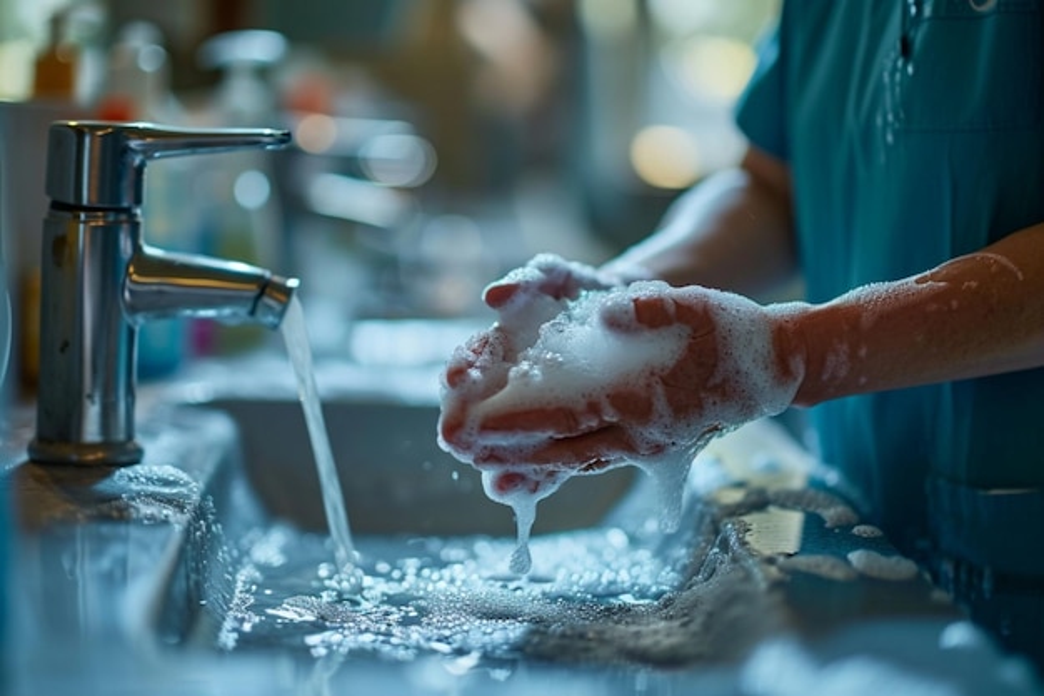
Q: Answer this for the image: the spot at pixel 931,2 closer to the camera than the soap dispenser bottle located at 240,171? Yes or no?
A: Yes.
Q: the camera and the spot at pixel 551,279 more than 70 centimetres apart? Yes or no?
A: Yes.
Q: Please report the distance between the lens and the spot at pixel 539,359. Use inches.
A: 32.2 inches.
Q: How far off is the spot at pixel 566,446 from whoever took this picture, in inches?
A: 32.0 inches.
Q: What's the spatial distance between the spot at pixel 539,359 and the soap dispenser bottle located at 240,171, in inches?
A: 21.8 inches.
